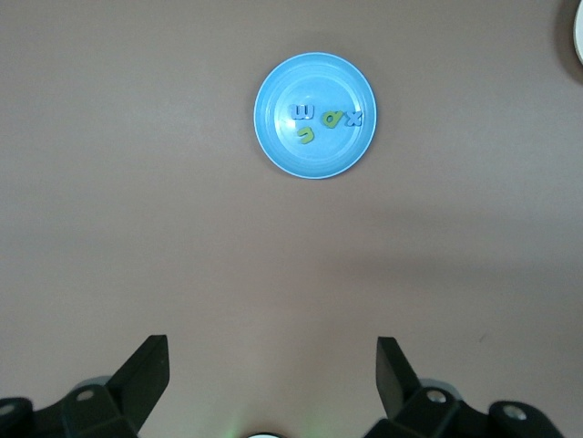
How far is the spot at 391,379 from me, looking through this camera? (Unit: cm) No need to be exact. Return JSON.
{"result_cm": 13}
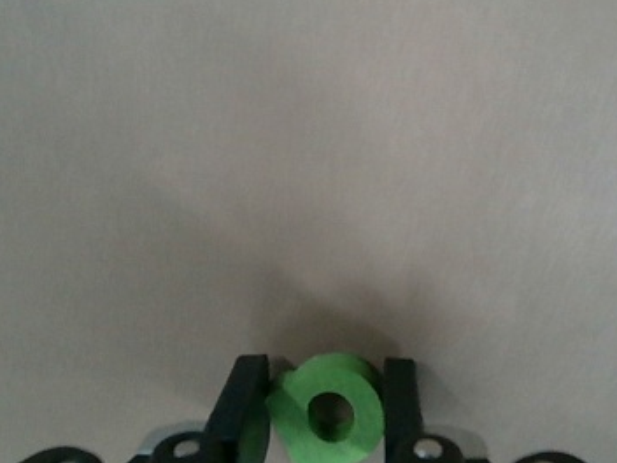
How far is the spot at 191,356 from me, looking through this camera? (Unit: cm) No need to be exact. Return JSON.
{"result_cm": 17}
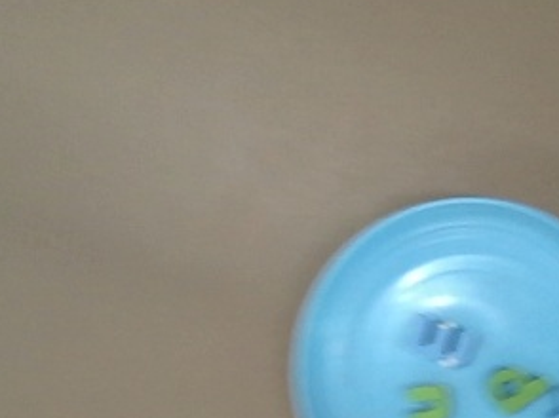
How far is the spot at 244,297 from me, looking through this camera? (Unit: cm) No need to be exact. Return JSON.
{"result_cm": 47}
